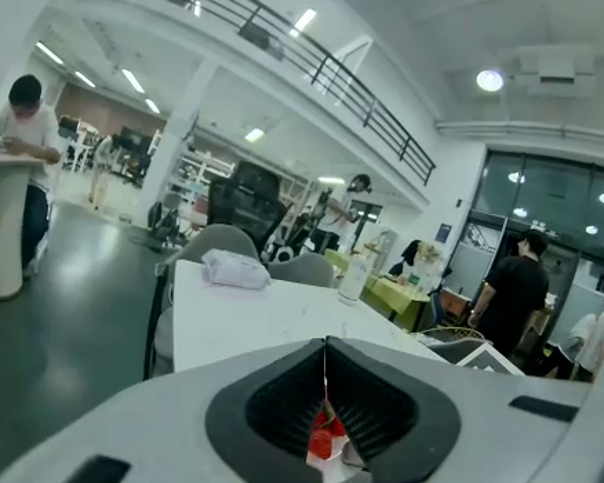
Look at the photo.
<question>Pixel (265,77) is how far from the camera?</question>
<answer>2.56 m</answer>
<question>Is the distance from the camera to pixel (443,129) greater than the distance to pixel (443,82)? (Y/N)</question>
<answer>Y</answer>
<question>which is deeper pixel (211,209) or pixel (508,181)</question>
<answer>pixel (508,181)</answer>
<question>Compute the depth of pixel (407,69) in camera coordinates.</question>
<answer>3.71 m</answer>
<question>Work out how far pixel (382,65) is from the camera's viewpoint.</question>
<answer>3.65 m</answer>
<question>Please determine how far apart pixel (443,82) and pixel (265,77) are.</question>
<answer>4.84 m</answer>
